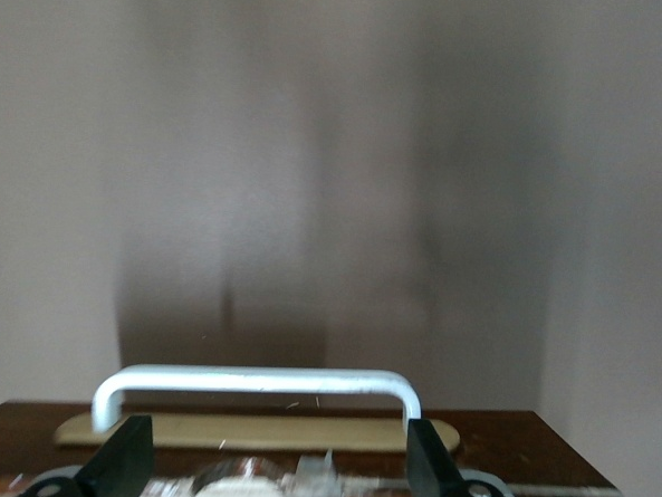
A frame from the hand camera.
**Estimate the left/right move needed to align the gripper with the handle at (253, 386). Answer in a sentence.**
Laterally, the handle at (253, 386) lies away from the gripper tips by 18 mm left.

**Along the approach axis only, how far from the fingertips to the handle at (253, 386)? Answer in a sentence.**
Counting only the direction the gripper points, the handle at (253, 386) is ahead of the jaw tips by 59 mm.

